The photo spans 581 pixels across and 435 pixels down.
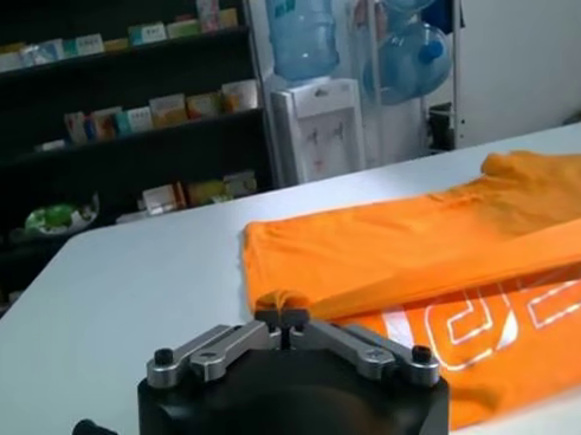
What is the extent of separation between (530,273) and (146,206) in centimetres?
168.1

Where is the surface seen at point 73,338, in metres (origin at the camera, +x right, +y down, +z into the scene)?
(-0.197, 0.110, 0.336)

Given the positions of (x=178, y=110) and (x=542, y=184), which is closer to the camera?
(x=542, y=184)

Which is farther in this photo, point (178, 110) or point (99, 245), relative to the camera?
point (178, 110)

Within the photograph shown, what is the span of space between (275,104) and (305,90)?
182mm

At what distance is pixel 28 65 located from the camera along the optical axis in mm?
1396

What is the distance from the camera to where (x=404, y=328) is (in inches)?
11.17

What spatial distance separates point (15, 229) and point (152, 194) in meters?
0.596

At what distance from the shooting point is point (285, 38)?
1.502 metres

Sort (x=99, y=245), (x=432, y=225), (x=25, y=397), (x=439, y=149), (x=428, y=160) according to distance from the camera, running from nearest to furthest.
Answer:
(x=25, y=397), (x=432, y=225), (x=99, y=245), (x=428, y=160), (x=439, y=149)

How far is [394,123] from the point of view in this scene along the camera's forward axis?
6.580ft

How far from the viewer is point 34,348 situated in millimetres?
329

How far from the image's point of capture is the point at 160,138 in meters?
1.748

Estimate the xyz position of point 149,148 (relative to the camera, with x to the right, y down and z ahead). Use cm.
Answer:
(-65.2, -31.9, 175.3)

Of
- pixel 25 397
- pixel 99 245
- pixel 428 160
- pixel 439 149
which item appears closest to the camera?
pixel 25 397

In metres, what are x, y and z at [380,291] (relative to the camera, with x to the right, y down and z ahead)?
(0.066, 0.055, 0.295)

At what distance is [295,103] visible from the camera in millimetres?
1479

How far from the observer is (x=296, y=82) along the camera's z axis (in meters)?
1.578

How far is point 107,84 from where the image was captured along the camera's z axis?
1641 millimetres

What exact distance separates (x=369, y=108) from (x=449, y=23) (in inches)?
18.03

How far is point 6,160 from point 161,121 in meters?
0.646

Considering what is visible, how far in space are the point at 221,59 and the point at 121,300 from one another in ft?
5.026

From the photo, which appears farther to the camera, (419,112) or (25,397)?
(419,112)
